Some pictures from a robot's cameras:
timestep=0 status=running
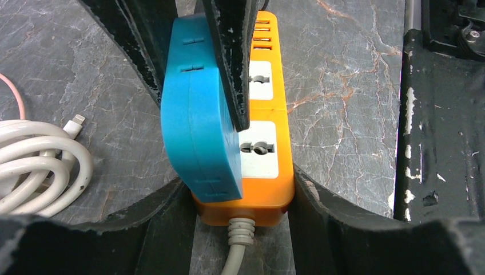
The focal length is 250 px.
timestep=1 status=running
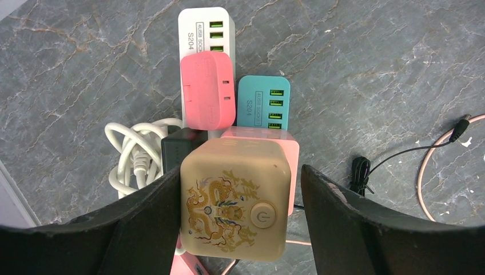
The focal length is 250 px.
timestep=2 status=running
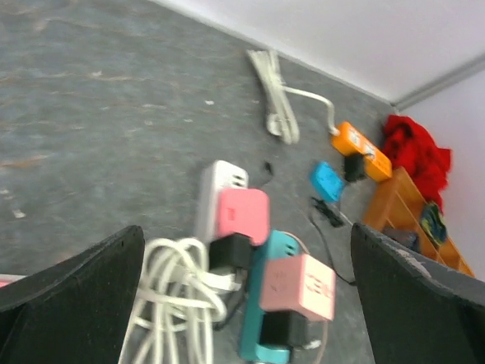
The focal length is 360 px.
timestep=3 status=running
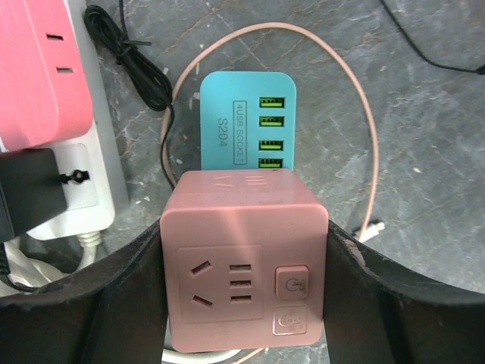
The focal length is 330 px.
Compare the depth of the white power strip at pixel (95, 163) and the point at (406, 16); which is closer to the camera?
the white power strip at pixel (95, 163)
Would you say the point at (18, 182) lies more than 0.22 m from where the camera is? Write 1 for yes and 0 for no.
0
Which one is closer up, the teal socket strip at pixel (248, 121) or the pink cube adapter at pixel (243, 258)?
the pink cube adapter
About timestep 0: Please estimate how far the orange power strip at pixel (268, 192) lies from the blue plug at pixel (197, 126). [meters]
about 0.062 m
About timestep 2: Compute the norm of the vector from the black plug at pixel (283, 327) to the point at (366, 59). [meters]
about 0.637 m
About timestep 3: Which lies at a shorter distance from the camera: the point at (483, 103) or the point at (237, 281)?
the point at (237, 281)
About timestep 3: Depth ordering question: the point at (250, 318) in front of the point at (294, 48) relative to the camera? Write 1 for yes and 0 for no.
1
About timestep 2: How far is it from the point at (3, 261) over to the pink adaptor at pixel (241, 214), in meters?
about 0.230 m
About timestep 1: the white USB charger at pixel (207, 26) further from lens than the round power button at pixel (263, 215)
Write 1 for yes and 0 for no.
1
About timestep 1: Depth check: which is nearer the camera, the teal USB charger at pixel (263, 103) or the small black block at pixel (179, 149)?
the small black block
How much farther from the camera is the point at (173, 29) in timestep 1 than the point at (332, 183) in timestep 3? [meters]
0.038 m
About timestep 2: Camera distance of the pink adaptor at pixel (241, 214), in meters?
about 0.409 m
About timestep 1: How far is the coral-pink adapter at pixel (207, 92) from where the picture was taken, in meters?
about 0.203 m
